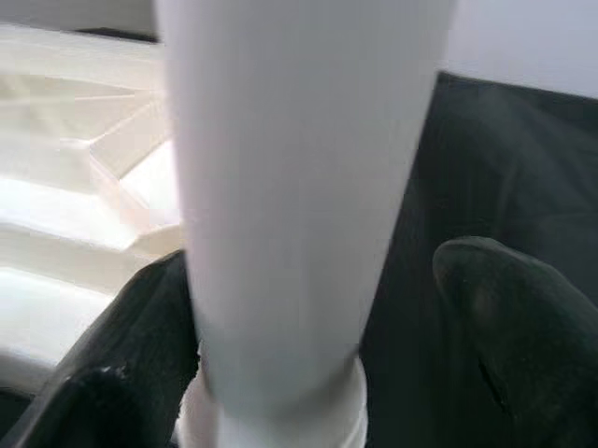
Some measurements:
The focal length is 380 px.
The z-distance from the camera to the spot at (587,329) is 6.1 centimetres.
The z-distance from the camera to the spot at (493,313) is 7.2 centimetres.
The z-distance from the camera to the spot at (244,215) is 6.3 centimetres.
